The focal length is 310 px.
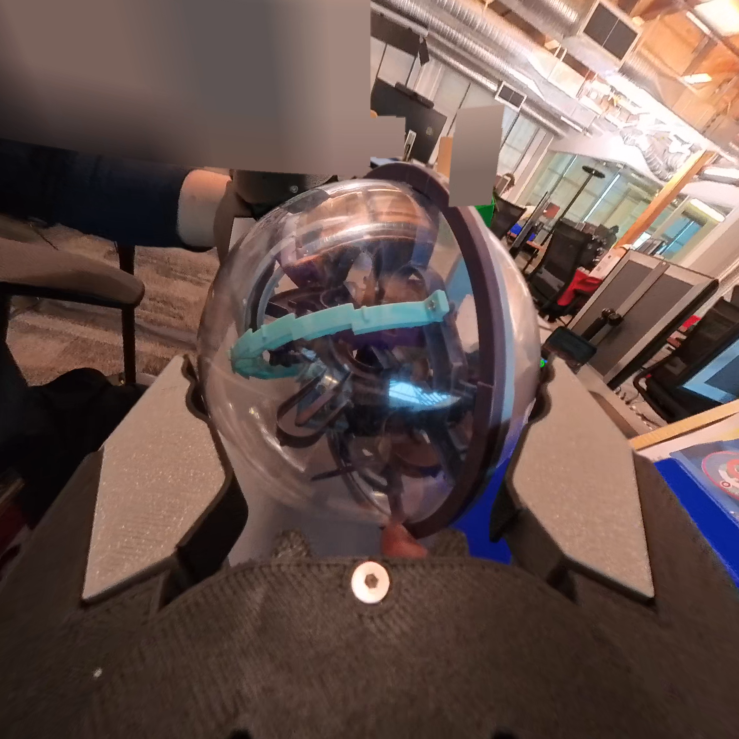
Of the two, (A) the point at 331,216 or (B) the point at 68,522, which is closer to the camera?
(B) the point at 68,522

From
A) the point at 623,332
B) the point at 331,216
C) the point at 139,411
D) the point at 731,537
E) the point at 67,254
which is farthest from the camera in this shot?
the point at 623,332

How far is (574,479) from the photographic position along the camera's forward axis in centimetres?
7.2

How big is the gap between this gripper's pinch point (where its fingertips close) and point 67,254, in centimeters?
50.4

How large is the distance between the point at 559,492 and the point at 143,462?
0.316 feet

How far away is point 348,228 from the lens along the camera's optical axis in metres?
0.11

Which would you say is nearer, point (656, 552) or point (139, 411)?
point (656, 552)

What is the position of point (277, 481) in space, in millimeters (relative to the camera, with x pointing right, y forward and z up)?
(-34, 114, -41)

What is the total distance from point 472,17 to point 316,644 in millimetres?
7504

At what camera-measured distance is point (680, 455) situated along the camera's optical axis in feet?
1.04

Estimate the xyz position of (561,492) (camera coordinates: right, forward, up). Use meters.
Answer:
(0.042, 0.068, -0.027)

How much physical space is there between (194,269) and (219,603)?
213.5 cm

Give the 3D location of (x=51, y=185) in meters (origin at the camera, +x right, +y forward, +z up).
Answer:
(-0.293, 0.286, 0.170)

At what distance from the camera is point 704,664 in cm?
4.5

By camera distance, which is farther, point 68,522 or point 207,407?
point 207,407

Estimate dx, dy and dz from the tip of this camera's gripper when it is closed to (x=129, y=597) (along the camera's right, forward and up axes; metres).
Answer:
(-0.039, -0.101, -0.052)

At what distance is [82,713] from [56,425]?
1.356 feet

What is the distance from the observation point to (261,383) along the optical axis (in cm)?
10.6

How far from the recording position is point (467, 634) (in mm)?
44

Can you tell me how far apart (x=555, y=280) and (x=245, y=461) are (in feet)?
10.29

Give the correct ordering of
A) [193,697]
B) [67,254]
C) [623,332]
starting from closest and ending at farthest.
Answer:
[193,697], [67,254], [623,332]

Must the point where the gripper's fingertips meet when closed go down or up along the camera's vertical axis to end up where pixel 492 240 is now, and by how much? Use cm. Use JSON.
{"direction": "up", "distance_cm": 2.8}

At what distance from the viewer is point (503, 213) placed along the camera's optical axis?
214.0 cm

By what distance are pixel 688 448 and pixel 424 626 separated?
0.42 meters

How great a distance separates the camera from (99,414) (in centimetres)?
36.5

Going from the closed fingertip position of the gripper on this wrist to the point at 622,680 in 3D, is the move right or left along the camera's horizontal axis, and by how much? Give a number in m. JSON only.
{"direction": "right", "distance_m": 0.033}

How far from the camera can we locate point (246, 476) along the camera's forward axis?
0.23 m
